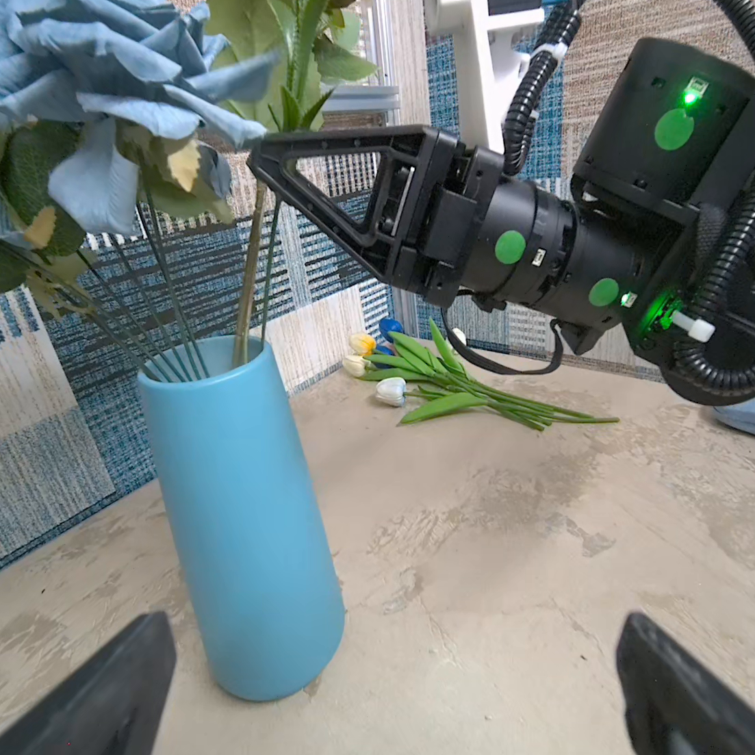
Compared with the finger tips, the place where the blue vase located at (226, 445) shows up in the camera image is higher.
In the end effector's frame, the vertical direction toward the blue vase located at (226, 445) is down.
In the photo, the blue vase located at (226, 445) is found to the left of the gripper.
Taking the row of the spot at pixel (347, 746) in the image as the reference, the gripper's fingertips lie above it.
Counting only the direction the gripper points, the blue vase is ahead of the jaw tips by 14.1 centimeters.
